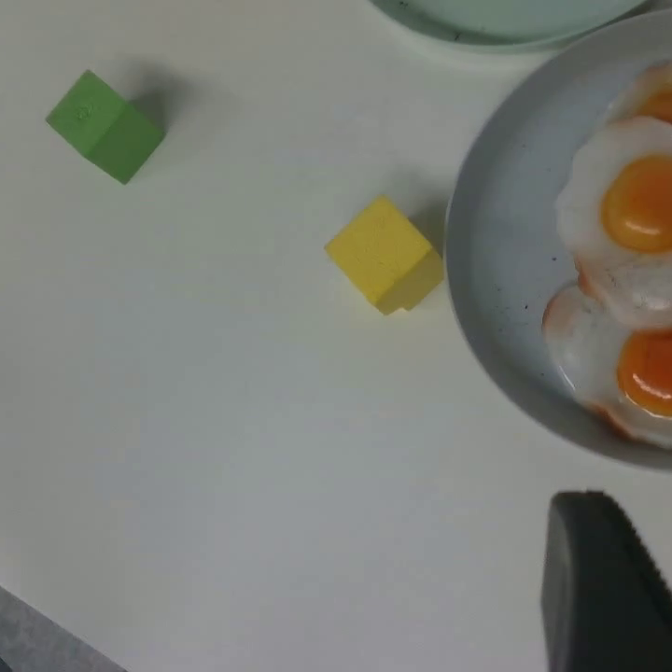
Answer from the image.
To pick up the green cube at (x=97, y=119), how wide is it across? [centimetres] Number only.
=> 3.4
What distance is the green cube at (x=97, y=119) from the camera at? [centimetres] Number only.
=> 41.3
